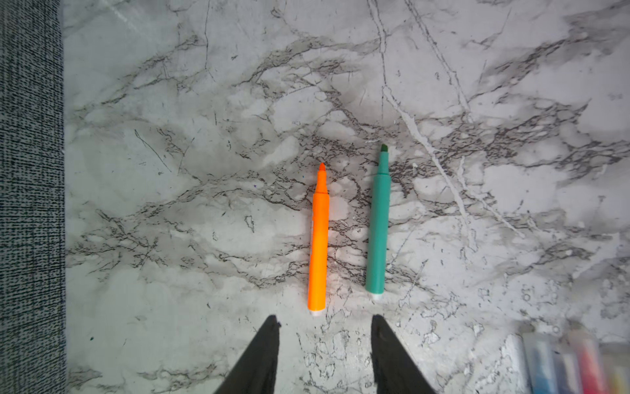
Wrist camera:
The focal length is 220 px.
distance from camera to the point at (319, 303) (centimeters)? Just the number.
18.7
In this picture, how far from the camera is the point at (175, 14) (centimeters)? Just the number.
23.3
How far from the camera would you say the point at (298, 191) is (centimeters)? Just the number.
20.7
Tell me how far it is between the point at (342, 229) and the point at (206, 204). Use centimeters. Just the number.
13.6
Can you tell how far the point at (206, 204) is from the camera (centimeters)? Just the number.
21.7
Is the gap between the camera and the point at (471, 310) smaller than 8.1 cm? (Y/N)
N
